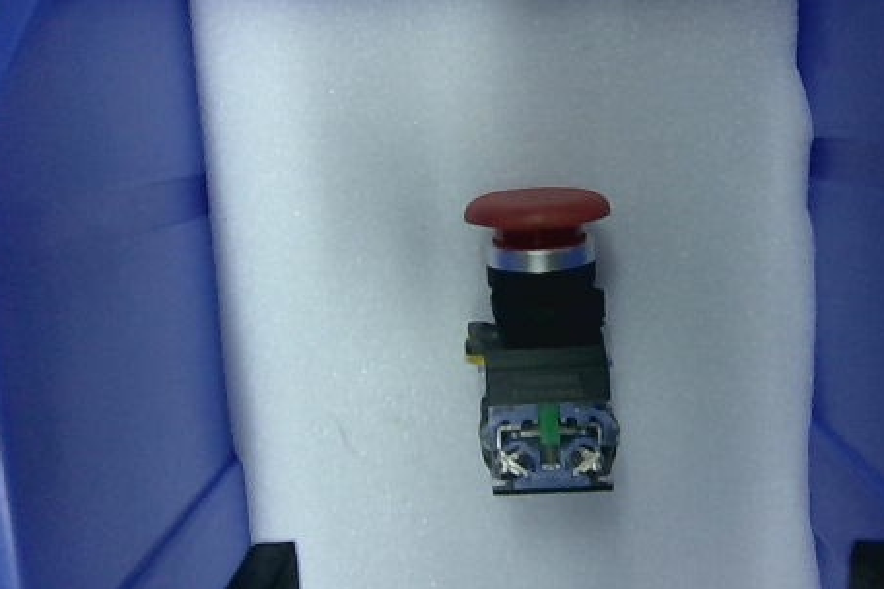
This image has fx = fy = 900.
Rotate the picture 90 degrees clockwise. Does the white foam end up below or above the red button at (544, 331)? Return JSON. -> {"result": "above"}
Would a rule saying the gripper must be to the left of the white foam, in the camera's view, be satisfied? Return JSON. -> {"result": "no"}
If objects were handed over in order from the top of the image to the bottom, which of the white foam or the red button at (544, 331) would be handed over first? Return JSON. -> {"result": "the white foam"}
